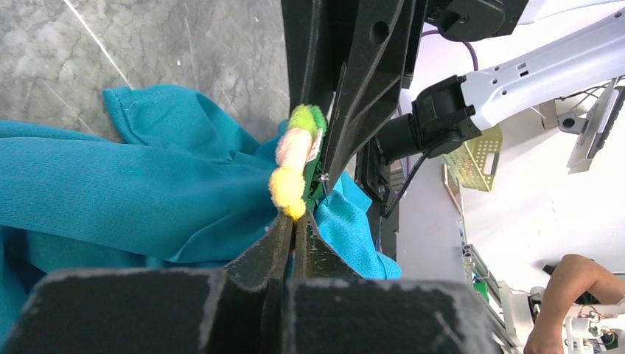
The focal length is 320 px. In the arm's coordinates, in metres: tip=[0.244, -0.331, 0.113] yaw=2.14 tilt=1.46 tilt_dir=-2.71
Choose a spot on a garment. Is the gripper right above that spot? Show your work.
Garment: at (155, 202)
Going straight down, the gripper lands at: (231, 237)
Offset right in the image ≈ -0.046 m
Offset up in the image ≈ 0.004 m
Image right, in the arm's axes = (cos(yaw), sin(yaw)) = (cos(2.14), sin(2.14)) = (-0.539, 0.842)
Image up, in the arm's axes = (-sin(yaw), cos(yaw)) = (-0.842, -0.539)
Move = offset right × image right + offset up × image up = -0.046 × (-0.539, 0.842) + 0.004 × (-0.842, -0.539) = (0.021, -0.041) m
Target = tip + move = (0.244, -0.331) + (0.021, -0.041) = (0.265, -0.372) m
Length of the move = √(0.021² + (-0.041)²) = 0.046 m
Lined up (within 0.02 m)? 0.046 ≥ 0.02, so no
